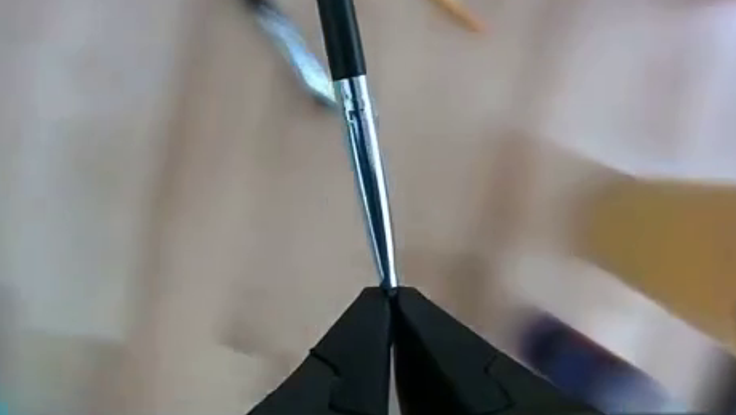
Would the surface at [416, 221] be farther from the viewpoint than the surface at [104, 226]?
Yes

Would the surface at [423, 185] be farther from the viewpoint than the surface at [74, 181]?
Yes

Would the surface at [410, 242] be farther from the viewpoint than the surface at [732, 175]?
No

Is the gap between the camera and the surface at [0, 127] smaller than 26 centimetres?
Yes

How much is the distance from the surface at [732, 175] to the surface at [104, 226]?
About 36.3 centimetres

